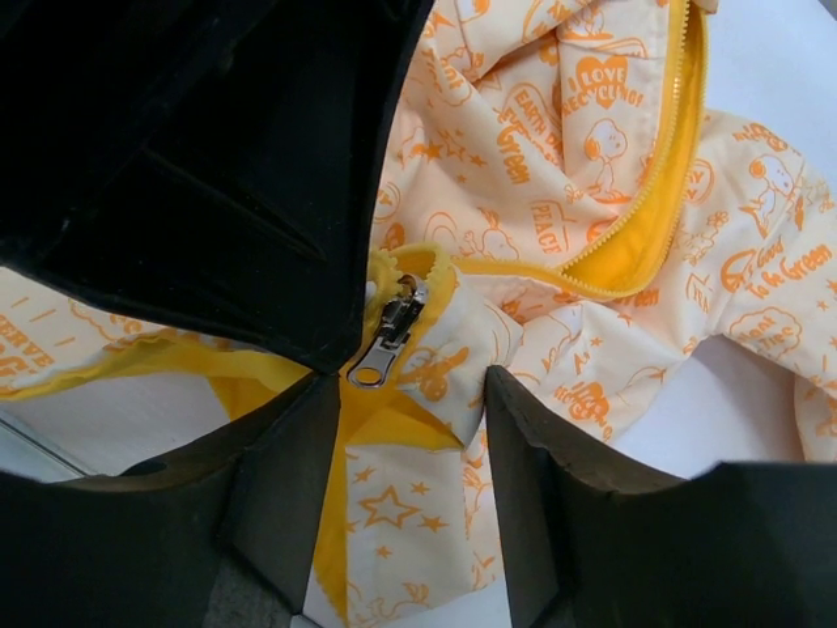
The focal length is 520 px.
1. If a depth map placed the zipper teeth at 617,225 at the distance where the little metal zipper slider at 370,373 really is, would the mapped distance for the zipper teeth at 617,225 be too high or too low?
too low
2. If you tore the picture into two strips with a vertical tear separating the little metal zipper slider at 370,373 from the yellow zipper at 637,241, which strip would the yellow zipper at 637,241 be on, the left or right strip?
right
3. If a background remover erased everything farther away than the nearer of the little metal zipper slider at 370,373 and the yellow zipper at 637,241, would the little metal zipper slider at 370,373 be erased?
no
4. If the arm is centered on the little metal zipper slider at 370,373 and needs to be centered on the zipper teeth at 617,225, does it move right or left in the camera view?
right
